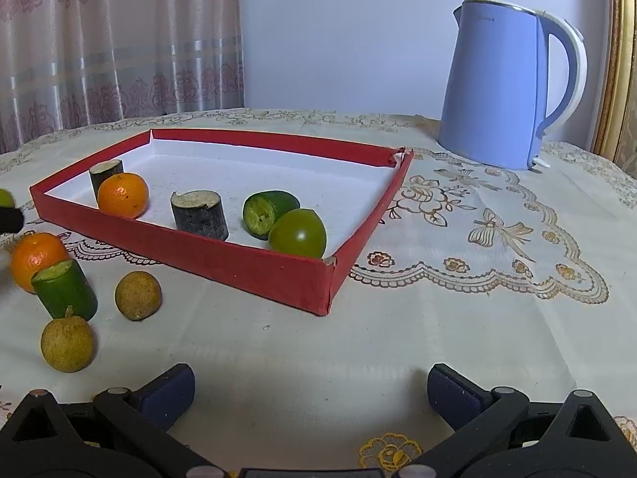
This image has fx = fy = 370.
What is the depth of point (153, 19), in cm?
83.6
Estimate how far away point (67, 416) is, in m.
0.07
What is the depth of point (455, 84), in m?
0.41
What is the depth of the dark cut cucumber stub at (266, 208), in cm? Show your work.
True size ≈ 3.7 cm
Opposite edges: (247, 229), (284, 191)
Apparent size = √((284 − 247)² + (229 − 191)²) = 53 px
Depth = focal length × true size / apparent size = 370 × 3.7 / 53 = 25.8 cm
